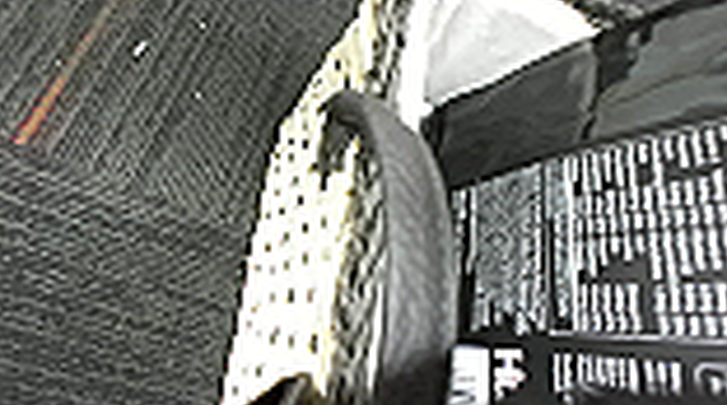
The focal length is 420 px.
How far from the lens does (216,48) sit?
0.303 meters

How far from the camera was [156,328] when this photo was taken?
0.244 metres

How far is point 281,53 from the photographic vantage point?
32.5cm

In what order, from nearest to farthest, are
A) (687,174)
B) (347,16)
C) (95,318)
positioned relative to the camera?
(687,174) < (95,318) < (347,16)

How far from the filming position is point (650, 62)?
0.543ft

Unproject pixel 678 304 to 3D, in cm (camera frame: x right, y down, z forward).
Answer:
(9.8, 3.2, 12.8)

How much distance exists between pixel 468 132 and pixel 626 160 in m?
0.084

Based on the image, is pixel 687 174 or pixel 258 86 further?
pixel 258 86

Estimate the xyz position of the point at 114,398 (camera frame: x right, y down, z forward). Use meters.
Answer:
(-0.139, 0.109, 0.227)

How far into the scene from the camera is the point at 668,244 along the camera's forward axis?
0.135 metres

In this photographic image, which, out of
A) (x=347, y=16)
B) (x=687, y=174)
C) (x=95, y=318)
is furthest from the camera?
(x=347, y=16)

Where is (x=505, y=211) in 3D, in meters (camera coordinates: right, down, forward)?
(0.062, 0.004, 0.182)

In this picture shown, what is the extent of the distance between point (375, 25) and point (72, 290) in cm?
21.8

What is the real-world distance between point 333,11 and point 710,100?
0.938 feet

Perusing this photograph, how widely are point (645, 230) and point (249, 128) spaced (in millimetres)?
246

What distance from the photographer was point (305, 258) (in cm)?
17.3

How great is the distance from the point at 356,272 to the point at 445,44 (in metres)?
0.129

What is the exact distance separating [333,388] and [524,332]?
0.081m

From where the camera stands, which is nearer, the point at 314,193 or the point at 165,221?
the point at 314,193

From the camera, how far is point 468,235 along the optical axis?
19.5 cm

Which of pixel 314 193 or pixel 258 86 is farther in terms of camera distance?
pixel 258 86

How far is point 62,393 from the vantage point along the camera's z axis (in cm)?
21.9

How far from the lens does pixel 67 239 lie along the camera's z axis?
0.237 m
